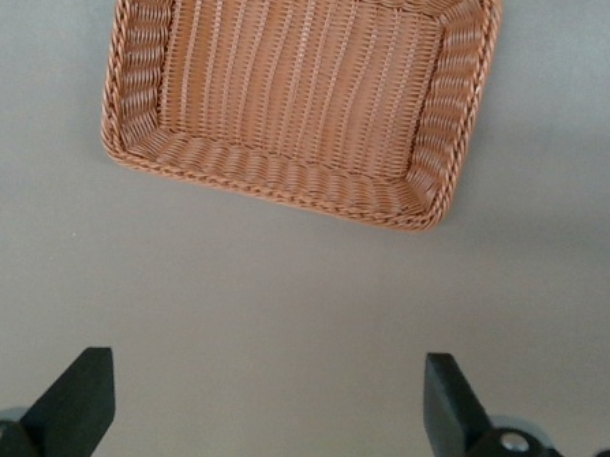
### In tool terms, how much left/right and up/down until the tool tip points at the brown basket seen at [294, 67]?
Right: 0.0 inches, then up: 5.8 inches.

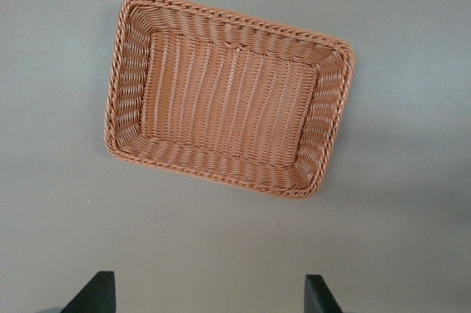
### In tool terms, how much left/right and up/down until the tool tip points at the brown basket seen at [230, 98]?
Right: 0.4 inches, then up: 5.8 inches.

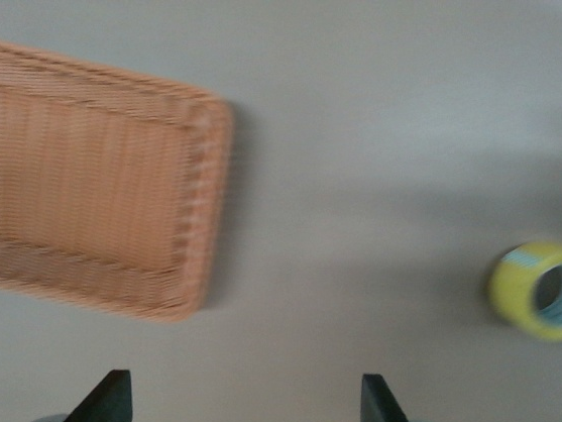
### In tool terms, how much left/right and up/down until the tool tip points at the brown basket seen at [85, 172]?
Left: 8.0 inches, then up: 4.8 inches.

